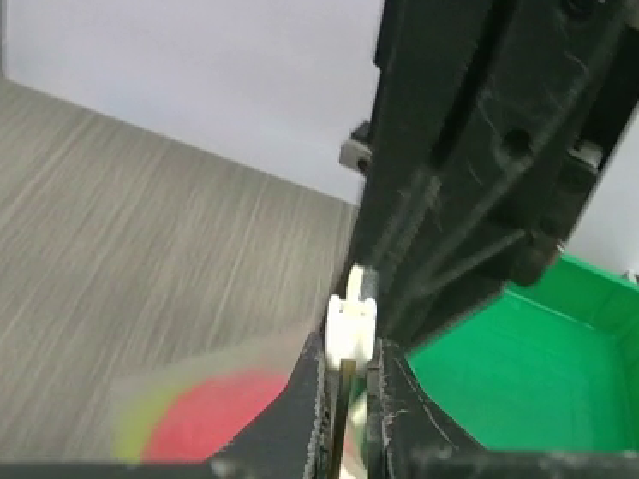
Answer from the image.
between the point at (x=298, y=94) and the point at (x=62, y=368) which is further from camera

The point at (x=298, y=94)

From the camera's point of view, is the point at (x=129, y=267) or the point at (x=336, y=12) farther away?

The point at (x=336, y=12)

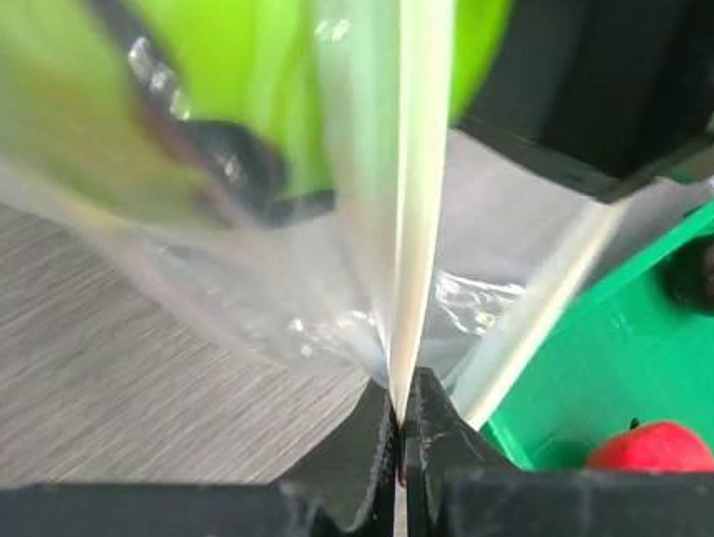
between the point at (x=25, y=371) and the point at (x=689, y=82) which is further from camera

The point at (x=25, y=371)

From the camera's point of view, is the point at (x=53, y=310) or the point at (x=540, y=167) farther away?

The point at (x=53, y=310)

